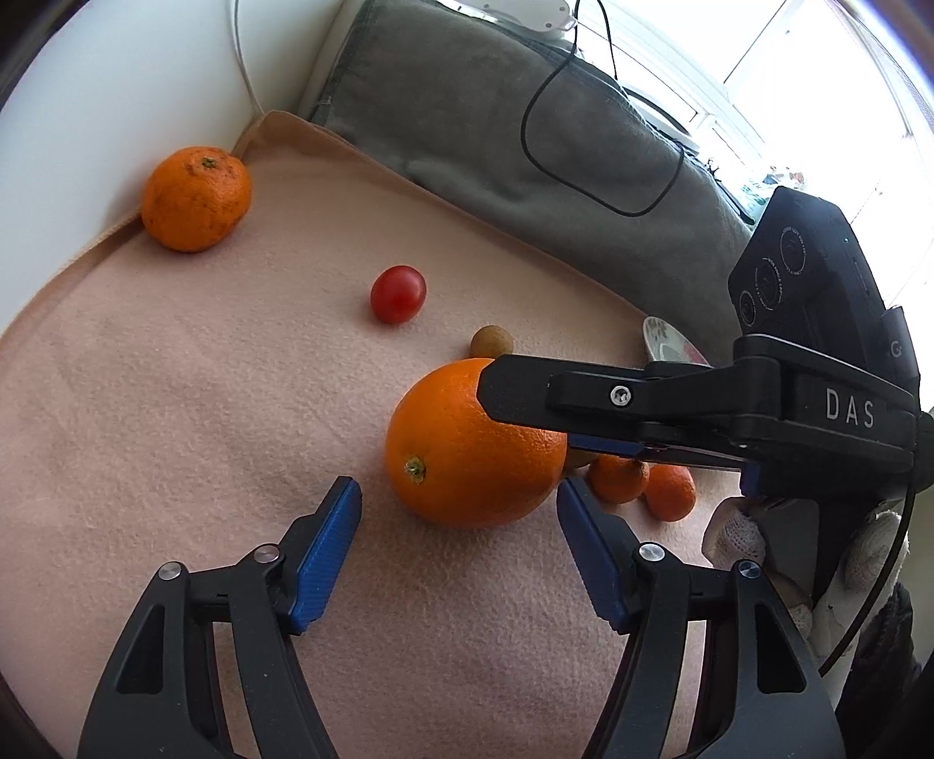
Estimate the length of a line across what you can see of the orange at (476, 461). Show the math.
Actual size ≈ 5.7 cm
Endpoints: (408, 390), (527, 514)
Size in the image = √((527 − 408)² + (514 − 390)²) = 172 px
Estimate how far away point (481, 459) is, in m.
0.10
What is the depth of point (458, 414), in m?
0.10
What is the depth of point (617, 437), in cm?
8.2
